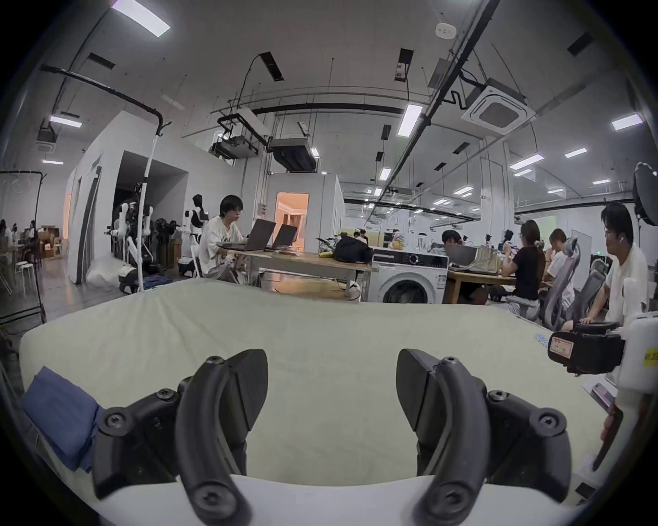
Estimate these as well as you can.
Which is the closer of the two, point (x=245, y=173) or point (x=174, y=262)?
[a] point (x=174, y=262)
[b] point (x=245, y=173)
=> a
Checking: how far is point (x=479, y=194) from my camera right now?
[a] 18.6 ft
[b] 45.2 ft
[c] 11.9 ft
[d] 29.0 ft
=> a
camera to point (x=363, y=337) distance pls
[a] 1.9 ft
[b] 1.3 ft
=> a
